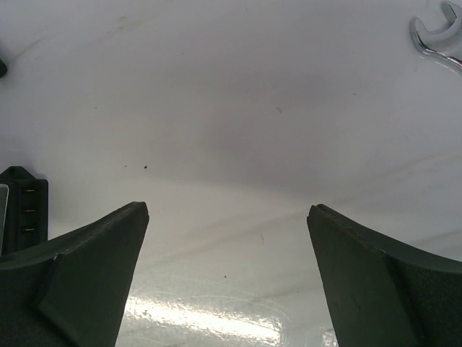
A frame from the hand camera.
Looking at the gripper, is the fuse box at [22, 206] off to its left or its right?
a. right b. left
Answer:
b. left
Estimate the distance from the camera to the fuse box.
a. 1.890 meters b. 0.212 meters c. 0.440 meters d. 0.912 meters
Answer:
b. 0.212 meters
